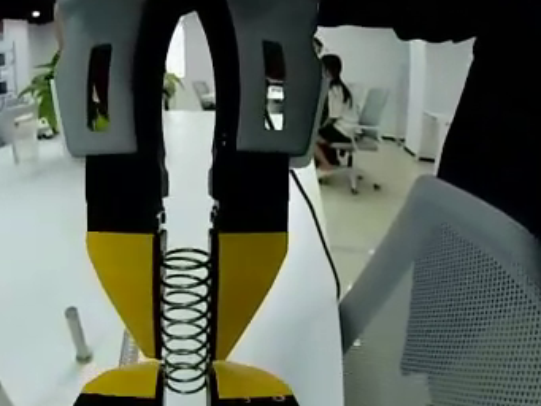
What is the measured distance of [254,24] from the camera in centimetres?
9.0

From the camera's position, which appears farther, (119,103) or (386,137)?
(386,137)

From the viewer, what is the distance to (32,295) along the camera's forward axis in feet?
0.979

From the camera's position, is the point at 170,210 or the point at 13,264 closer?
the point at 13,264

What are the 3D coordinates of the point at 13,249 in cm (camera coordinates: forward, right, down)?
(37.7, -36.5, 6.9)

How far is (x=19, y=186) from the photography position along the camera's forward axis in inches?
24.55

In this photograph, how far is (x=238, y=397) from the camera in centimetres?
7.9

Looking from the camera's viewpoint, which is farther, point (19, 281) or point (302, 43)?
point (19, 281)

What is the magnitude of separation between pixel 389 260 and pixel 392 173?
12.520 ft

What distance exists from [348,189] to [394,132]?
7.883 feet

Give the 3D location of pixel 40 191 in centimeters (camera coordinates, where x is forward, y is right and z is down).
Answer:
(60.3, -49.2, -2.8)

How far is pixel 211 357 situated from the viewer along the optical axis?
102 millimetres

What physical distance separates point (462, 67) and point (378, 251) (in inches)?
191.98

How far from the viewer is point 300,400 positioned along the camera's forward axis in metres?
0.237

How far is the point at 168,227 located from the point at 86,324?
231mm

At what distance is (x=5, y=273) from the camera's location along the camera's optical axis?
1.066ft

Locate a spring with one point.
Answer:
(188, 317)

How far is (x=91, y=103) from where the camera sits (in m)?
0.083
